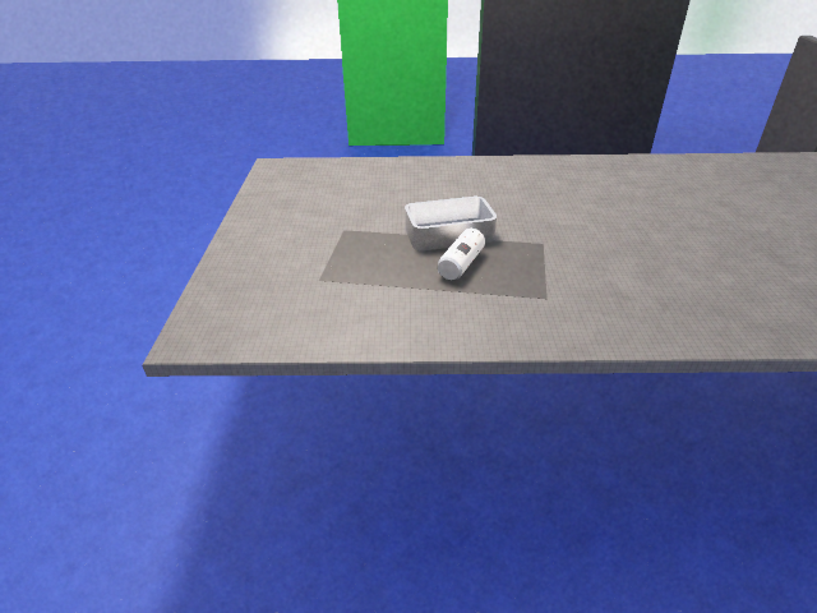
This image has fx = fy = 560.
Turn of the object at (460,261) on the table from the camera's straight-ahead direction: 28 deg
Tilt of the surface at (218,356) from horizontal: 1 deg
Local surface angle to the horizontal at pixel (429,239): 90 deg
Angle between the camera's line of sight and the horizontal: 37 deg
